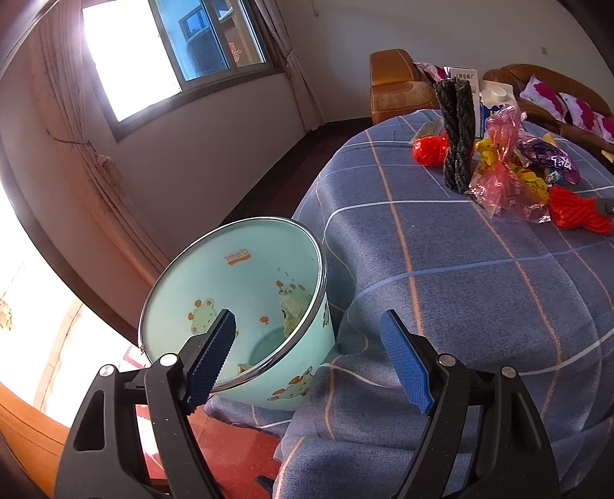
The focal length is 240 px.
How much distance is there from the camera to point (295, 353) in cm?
16.7

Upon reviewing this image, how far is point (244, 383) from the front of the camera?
0.145 m

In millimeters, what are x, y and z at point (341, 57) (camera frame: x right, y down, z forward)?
(353, -2037, 1831)

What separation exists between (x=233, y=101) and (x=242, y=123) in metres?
0.192

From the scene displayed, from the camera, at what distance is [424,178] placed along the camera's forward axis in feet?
0.809

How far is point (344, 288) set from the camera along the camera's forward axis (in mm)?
226

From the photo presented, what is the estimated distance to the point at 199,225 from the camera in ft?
4.109

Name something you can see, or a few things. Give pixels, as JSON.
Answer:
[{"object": "mint-green bin", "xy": [307, 380]}]

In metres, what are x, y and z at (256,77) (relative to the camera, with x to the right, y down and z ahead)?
(-0.427, -1.451, 1.546)

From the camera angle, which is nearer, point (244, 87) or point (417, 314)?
point (417, 314)

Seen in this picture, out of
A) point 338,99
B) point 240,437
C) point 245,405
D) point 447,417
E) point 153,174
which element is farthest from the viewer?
point 338,99

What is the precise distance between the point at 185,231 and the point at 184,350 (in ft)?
4.114

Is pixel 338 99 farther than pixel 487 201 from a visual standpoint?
Yes

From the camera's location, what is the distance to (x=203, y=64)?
114.7 centimetres

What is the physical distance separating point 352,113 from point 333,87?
378mm

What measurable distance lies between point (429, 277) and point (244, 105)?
182.3 centimetres

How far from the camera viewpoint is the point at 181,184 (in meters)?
1.106

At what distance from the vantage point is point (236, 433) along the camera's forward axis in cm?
60.7
